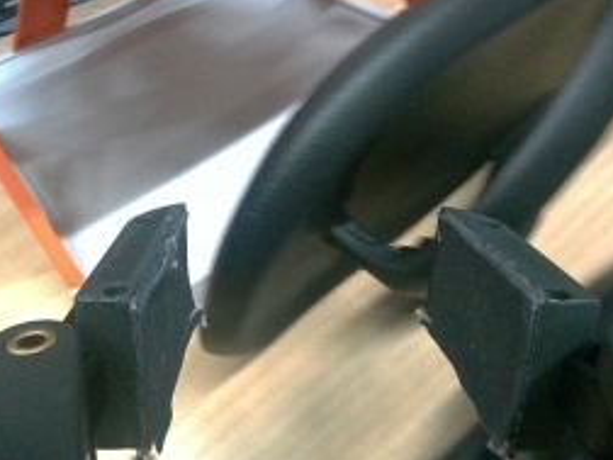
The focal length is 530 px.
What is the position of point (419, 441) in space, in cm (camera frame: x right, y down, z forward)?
(3.6, 6.9, 17.5)

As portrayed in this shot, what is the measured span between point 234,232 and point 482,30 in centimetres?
8.8

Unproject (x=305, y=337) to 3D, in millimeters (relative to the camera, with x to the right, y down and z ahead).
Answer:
(-1, 41, 204)

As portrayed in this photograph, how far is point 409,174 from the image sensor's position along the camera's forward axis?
18.5 centimetres

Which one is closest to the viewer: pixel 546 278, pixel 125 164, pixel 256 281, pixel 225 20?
pixel 546 278

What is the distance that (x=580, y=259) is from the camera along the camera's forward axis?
0.221 metres

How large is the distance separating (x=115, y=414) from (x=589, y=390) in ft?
0.220

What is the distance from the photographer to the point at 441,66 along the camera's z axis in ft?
0.478

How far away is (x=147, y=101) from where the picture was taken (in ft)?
0.990

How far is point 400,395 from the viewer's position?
0.610 ft

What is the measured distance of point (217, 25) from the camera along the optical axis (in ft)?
1.154

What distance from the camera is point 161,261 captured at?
8.6 centimetres

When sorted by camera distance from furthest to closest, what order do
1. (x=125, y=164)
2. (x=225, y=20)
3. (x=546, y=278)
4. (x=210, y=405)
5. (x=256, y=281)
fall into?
1. (x=225, y=20)
2. (x=125, y=164)
3. (x=210, y=405)
4. (x=256, y=281)
5. (x=546, y=278)

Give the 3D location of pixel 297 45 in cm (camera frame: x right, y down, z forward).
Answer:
(-0.6, -11.3, 32.4)

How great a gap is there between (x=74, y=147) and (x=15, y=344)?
0.776 feet

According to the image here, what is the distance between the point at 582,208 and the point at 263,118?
15.7 cm

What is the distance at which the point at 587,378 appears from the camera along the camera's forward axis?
7.5 centimetres

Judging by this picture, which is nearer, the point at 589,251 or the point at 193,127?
the point at 589,251

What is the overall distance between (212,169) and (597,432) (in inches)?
8.34

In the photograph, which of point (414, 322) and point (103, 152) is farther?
point (103, 152)

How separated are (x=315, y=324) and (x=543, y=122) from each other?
10.6 centimetres

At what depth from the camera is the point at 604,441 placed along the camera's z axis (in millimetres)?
72

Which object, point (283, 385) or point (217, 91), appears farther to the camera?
point (217, 91)
